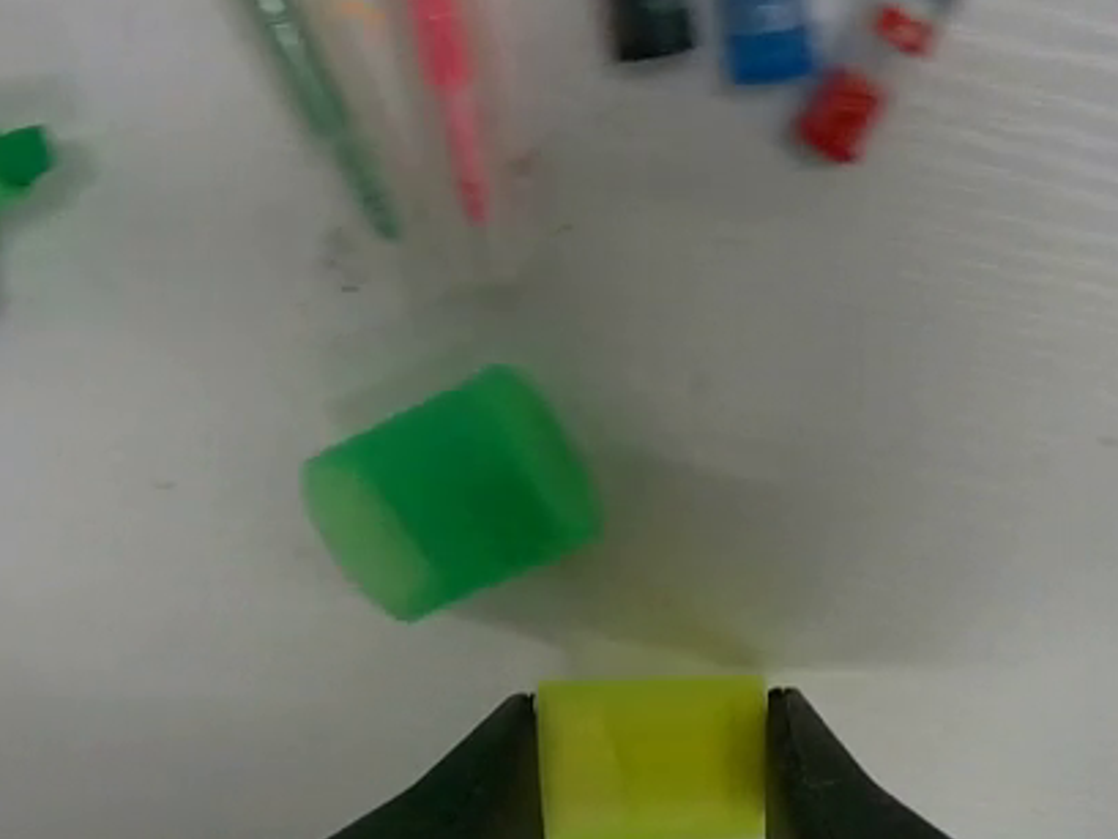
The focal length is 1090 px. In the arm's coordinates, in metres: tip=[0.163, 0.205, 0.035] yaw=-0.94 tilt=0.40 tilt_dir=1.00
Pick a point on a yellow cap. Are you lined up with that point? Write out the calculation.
Yellow cap: at (651, 763)
Spot straight below the gripper: (659, 713)
Offset right in the image: about -0.001 m
Offset up in the image: about -0.006 m
Image right, in the arm's axes = (cos(yaw), sin(yaw)) = (cos(-0.94), sin(-0.94)) = (0.590, -0.808)
Image up, in the arm's axes = (-sin(yaw), cos(yaw)) = (0.808, 0.590)
Move = offset right * image right + offset up * image up = -0.001 * (0.590, -0.808) + (-0.006) * (0.808, 0.590) = (-0.005, -0.003) m
Goal = tip + move = (0.163, 0.205) + (-0.005, -0.003) = (0.158, 0.202) m
Length of the move = sqrt((-0.005)^2 + (-0.003)^2) = 0.006 m
Lined up (within 0.02 m)? 0.006 < 0.02, so yes
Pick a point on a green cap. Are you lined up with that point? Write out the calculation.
Green cap: at (463, 490)
Spot straight below the gripper: (659, 713)
Offset right in the image: about -0.024 m
Offset up in the image: about 0.033 m
Image right, in the arm's axes = (cos(yaw), sin(yaw)) = (cos(-0.94), sin(-0.94)) = (0.590, -0.808)
Image up, in the arm's axes = (-sin(yaw), cos(yaw)) = (0.808, 0.590)
Move = offset right * image right + offset up * image up = -0.024 * (0.590, -0.808) + 0.033 * (0.808, 0.590) = (0.013, 0.039) m
Goal = tip + move = (0.163, 0.205) + (0.013, 0.039) = (0.176, 0.244) m
Length of the move = sqrt(0.013^2 + 0.039^2) = 0.041 m
Lined up (within 0.02 m)? 0.041 >= 0.02, so no
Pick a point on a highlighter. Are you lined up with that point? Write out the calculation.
Highlighter: at (761, 4)
Spot straight below the gripper: (659, 713)
Offset right in the image: about 0.012 m
Offset up in the image: about 0.086 m
Image right, in the arm's axes = (cos(yaw), sin(yaw)) = (cos(-0.94), sin(-0.94)) = (0.590, -0.808)
Image up, in the arm's axes = (-sin(yaw), cos(yaw)) = (0.808, 0.590)
Move = offset right * image right + offset up * image up = 0.012 * (0.590, -0.808) + 0.086 * (0.808, 0.590) = (0.077, 0.041) m
Goal = tip + move = (0.163, 0.205) + (0.077, 0.041) = (0.240, 0.246) m
Length of the move = sqrt(0.077^2 + 0.041^2) = 0.087 m
Lined up (within 0.02 m)? 0.087 >= 0.02, so no
